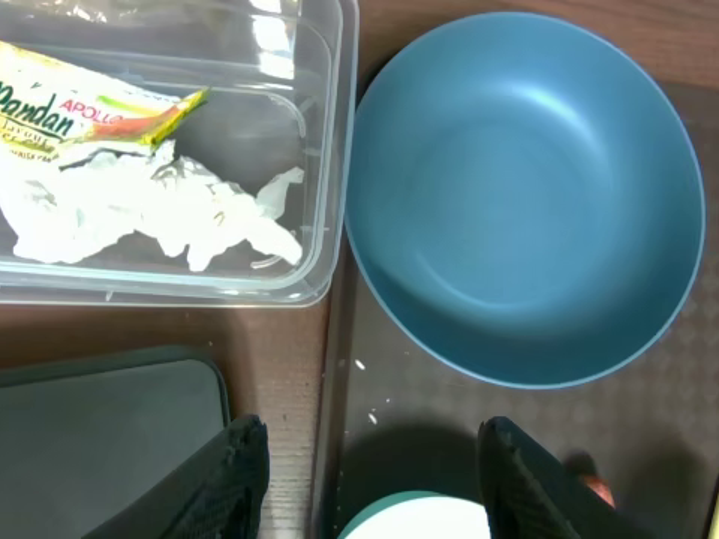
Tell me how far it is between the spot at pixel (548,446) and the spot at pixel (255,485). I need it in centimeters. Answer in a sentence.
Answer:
The spot at pixel (548,446) and the spot at pixel (255,485) are 24.4 centimeters apart.
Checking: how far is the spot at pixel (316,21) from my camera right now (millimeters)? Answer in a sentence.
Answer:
From where the picture was taken, the spot at pixel (316,21) is about 208 millimeters away.
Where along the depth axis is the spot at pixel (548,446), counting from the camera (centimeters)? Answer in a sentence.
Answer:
The spot at pixel (548,446) is at a depth of 28.7 centimeters.
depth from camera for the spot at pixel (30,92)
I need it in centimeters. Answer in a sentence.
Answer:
From the viewpoint of this photo, the spot at pixel (30,92) is 25.9 centimeters away.
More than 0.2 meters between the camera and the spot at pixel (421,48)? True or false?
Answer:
true
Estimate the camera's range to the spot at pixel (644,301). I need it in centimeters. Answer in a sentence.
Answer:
The camera is separated from the spot at pixel (644,301) by 26.9 centimeters.
